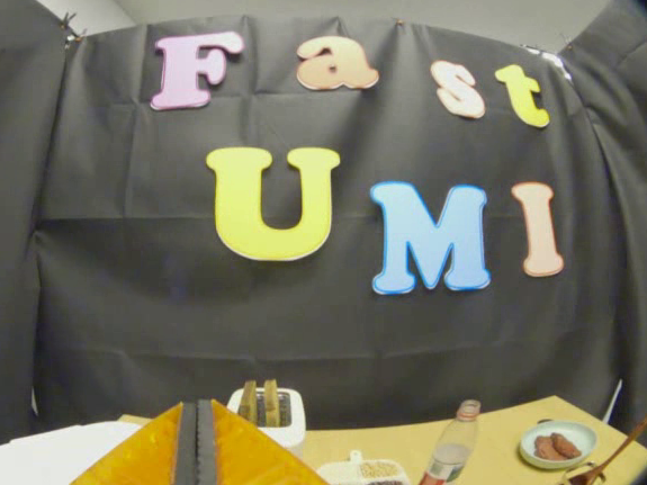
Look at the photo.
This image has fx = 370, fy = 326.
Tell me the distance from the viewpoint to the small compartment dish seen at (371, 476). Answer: Approx. 55.4 cm.
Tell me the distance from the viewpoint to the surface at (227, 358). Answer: Approx. 82.5 cm.
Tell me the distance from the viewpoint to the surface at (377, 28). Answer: Approx. 104.3 cm.
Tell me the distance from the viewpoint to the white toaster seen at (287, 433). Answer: Approx. 47.4 cm.
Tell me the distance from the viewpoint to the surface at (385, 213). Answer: Approx. 93.2 cm.
